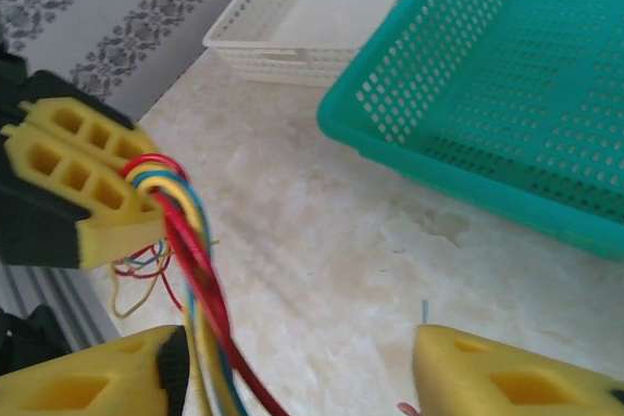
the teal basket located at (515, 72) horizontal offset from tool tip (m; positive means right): 0.210
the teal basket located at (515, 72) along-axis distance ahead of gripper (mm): 345
